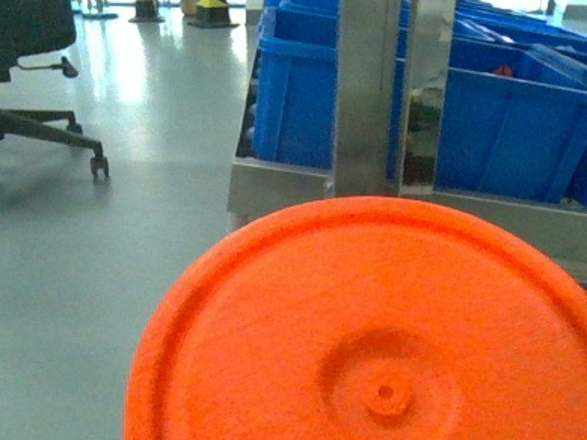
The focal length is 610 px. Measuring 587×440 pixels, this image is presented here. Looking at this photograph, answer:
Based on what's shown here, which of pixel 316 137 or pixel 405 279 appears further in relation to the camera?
pixel 316 137

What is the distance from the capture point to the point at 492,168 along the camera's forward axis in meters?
0.86

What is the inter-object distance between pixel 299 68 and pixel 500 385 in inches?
30.02

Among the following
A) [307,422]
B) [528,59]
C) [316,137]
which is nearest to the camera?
[307,422]

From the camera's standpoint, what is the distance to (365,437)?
62mm

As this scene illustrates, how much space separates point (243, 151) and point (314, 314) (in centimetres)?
80.6

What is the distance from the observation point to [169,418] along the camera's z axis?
62 millimetres

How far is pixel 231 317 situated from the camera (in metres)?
0.06

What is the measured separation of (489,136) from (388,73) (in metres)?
0.22

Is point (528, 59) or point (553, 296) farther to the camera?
point (528, 59)

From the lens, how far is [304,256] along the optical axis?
0.214 feet

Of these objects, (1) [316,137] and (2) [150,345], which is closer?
(2) [150,345]

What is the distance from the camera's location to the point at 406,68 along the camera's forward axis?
66.2 centimetres

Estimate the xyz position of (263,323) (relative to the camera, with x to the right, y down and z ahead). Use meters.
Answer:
(-0.003, 0.011, 0.063)

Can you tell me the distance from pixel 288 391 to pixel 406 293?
16 mm

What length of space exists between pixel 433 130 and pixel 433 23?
0.11 meters

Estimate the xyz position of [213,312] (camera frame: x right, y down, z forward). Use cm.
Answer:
(-0.8, 1.0, 6.4)

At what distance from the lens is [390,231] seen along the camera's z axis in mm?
66

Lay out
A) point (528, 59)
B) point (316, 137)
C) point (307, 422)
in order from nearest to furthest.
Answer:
1. point (307, 422)
2. point (316, 137)
3. point (528, 59)

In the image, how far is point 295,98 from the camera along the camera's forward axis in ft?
2.67

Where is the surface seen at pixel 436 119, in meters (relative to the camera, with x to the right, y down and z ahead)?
(0.154, -0.107, 0.673)

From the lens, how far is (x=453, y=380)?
0.206 ft
